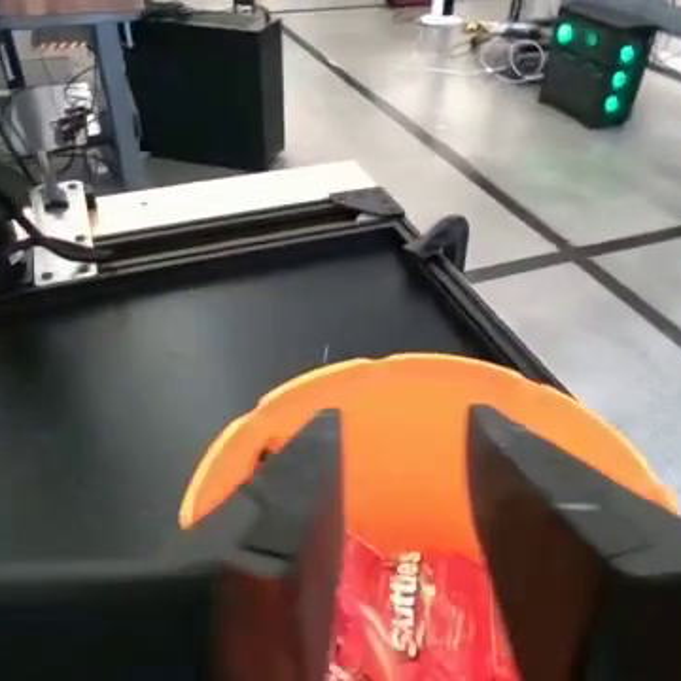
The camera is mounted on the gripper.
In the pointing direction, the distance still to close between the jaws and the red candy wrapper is 12.1 cm.
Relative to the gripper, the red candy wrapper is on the right.
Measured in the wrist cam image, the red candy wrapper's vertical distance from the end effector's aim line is 16.1 cm down.
